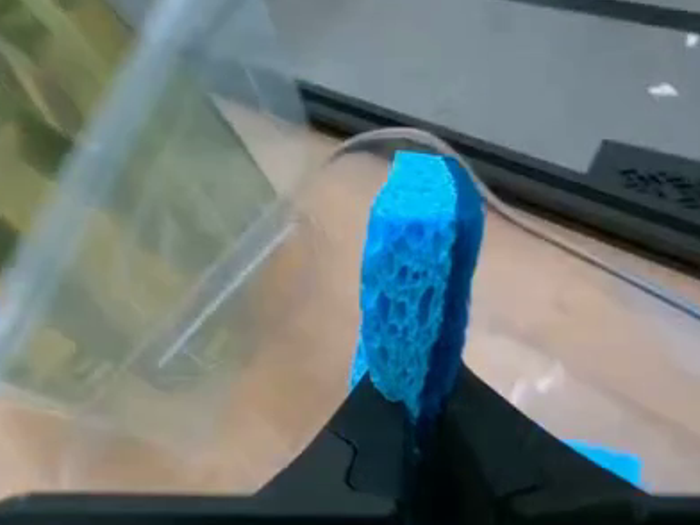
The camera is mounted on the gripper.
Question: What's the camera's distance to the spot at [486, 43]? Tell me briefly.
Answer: The spot at [486, 43] is at a depth of 384mm.

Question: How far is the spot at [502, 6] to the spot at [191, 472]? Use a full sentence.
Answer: From the spot at [502, 6] to the spot at [191, 472] it is 354mm.

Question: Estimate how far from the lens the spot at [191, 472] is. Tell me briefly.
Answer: The spot at [191, 472] appears at a camera distance of 277mm.

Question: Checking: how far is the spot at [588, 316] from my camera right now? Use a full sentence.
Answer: The distance between the lens and the spot at [588, 316] is 259mm.

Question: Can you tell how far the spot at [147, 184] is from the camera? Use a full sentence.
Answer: Relative to the camera, the spot at [147, 184] sits at a depth of 218mm.

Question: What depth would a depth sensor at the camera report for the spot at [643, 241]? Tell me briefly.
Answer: The spot at [643, 241] is at a depth of 263mm.

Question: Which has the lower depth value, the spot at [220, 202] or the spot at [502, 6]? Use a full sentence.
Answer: Of the two, the spot at [220, 202] and the spot at [502, 6], the one nearest the camera is the spot at [220, 202].

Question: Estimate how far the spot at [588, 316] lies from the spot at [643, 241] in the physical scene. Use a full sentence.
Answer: The distance from the spot at [643, 241] to the spot at [588, 316] is 43mm.

